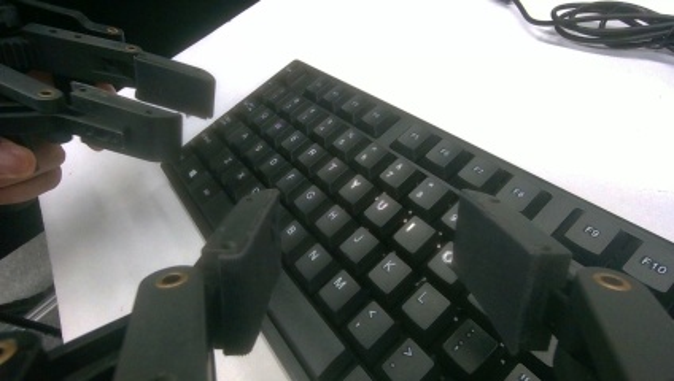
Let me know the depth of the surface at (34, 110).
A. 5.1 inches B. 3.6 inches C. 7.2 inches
A
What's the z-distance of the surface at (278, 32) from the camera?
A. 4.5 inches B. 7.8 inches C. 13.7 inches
C
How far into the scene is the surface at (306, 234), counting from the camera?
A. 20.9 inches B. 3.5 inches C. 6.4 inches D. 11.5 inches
C
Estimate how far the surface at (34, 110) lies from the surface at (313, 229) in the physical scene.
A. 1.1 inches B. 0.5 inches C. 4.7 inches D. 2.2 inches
C
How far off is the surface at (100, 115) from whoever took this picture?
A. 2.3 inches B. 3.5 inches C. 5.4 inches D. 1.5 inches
C
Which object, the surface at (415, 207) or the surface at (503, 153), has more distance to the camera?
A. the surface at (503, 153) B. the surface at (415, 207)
A
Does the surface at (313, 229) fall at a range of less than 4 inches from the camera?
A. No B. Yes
A
